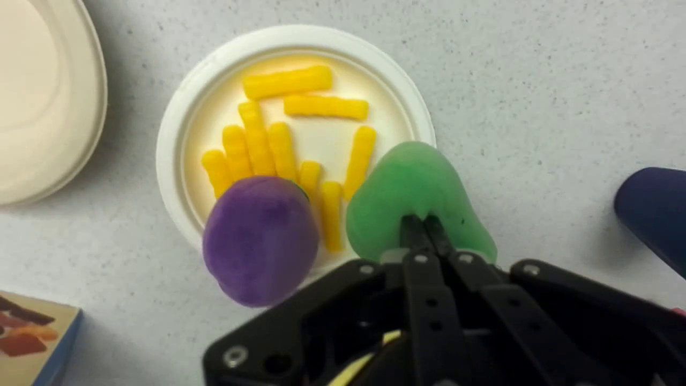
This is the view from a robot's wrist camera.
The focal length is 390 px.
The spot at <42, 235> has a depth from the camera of 10 in.
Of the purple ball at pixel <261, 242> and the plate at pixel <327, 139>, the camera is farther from the plate.
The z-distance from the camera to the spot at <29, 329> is 10 in.
